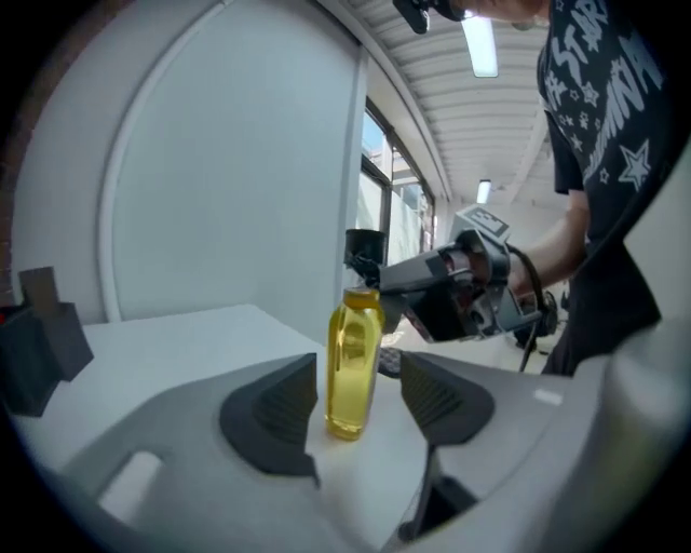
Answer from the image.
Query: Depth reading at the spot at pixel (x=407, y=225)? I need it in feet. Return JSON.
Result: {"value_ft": 7.1}
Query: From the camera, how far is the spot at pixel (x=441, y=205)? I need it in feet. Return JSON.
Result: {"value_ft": 10.1}
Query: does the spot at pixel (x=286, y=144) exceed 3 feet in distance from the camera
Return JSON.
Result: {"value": false}
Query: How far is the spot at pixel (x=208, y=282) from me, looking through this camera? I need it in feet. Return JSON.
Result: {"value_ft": 1.3}
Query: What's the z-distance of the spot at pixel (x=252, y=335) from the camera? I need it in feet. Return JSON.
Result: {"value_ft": 1.0}
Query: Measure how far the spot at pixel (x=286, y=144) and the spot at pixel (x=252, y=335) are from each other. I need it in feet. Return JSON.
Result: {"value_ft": 2.2}
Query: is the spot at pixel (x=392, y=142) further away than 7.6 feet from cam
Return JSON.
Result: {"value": false}
